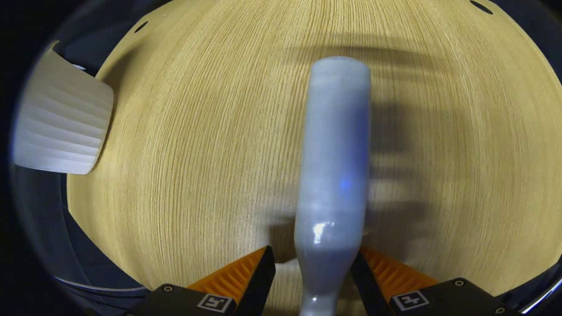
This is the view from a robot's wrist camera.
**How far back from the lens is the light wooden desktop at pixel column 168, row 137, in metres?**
0.192 m

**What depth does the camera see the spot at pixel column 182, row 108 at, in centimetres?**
19.4 cm

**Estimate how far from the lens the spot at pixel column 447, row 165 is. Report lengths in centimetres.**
12.1 cm

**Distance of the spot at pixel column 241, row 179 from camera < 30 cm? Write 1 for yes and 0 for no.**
1

